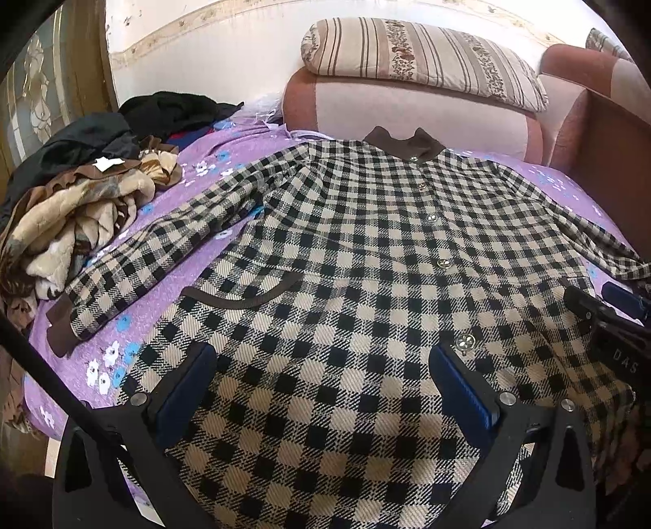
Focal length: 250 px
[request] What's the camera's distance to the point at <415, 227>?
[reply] I'd say 26.0 cm.
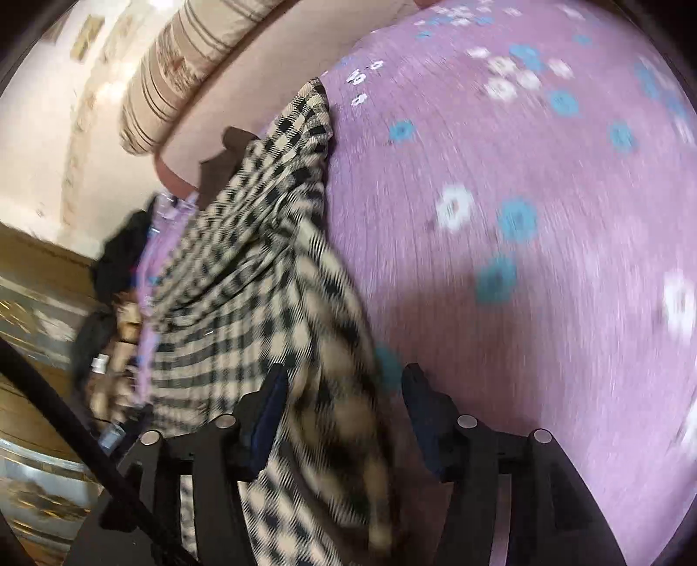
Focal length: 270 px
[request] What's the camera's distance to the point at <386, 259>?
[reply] I'd say 13.2 cm.
